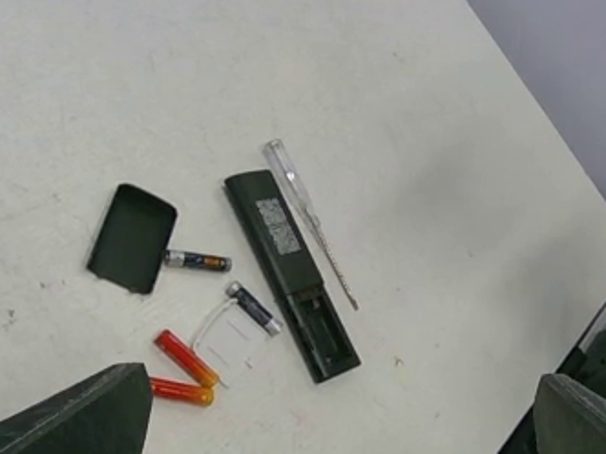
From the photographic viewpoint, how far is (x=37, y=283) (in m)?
0.397

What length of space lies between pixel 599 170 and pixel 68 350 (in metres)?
0.666

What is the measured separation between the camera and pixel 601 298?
70.7 centimetres

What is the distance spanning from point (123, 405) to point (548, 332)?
562 mm

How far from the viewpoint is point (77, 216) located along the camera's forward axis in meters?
0.430

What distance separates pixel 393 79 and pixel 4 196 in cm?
37.7

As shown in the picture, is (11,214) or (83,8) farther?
(83,8)

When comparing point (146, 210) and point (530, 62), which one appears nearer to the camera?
point (146, 210)

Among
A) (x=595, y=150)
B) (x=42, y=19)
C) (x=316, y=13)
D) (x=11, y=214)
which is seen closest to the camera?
(x=11, y=214)

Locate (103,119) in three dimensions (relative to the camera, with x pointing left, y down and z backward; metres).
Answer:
(0.125, -0.067, -0.473)

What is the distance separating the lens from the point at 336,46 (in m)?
0.645

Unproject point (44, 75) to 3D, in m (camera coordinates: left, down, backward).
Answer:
(0.157, -0.091, -0.463)

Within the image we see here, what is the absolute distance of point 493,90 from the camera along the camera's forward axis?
76.6cm

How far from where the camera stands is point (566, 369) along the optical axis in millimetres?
622

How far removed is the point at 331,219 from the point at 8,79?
23.1 centimetres

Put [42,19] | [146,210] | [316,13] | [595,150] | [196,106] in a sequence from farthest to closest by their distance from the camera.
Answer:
[595,150]
[316,13]
[196,106]
[42,19]
[146,210]

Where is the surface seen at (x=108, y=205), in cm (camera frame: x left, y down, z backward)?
(11.5, -1.2, -44.4)

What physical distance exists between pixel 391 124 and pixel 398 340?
0.681 feet

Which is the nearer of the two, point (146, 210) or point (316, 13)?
point (146, 210)

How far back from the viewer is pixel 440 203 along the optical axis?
2.058 ft

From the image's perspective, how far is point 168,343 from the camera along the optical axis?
41.4 centimetres

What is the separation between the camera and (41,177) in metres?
0.429
